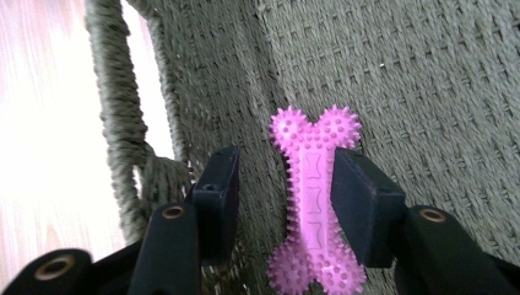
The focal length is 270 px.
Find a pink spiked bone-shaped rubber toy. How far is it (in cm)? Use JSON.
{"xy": [313, 256], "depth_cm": 14.8}
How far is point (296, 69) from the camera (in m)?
0.196
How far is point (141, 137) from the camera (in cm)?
9.5
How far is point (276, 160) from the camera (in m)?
0.190
